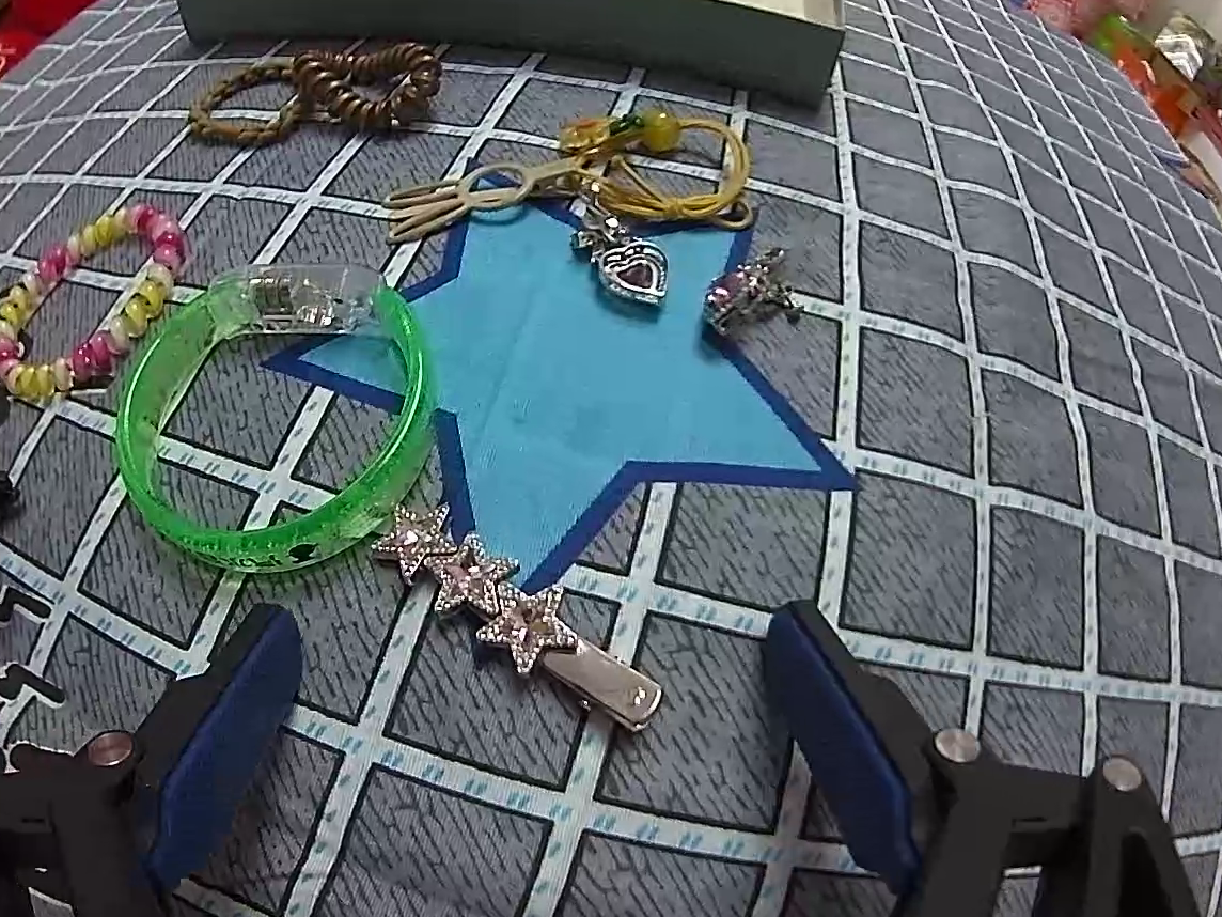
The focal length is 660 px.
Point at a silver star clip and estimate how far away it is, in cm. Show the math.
Position in the image: (527, 625)
Edge pixels: (487, 643), (559, 607)
Span in the image = sqrt((559 - 487)^2 + (643 - 607)^2) = 80 px
Physical span ≈ 1.4 cm
Depth = focal length * physical span / span in the image = 660 * 1.4 / 80 = 11.5 cm
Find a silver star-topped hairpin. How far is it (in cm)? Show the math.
Position in the image: (414, 539)
Edge pixels: (379, 558), (446, 517)
Span in the image = sqrt((446 - 379)^2 + (558 - 517)^2) = 79 px
Physical span ≈ 1.5 cm
Depth = focal length * physical span / span in the image = 660 * 1.5 / 79 = 12.5 cm
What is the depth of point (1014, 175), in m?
0.20
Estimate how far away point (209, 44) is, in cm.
24.7
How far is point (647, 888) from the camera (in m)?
0.09
